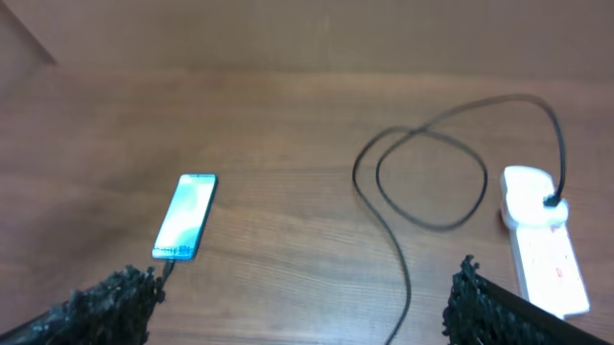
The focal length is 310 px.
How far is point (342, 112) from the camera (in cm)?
63.2
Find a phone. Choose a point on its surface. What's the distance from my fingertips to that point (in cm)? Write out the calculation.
Where the fingertips would meet: pixel (304, 285), depth ≈ 9.5 cm
Phone: pixel (177, 240), depth ≈ 50.8 cm
Forward = object depth - fingertip depth = 50.8 - 9.5 = 41.3 cm
Right of the fingertips ≈ -20.7 cm
Down from the fingertips ≈ 7.8 cm
Straight-line distance = √(forward² + right² + down²) = √(41.3² + (-20.7)² + 7.8²) = 46.9 cm
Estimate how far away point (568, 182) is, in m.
0.47
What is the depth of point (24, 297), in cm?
49.9
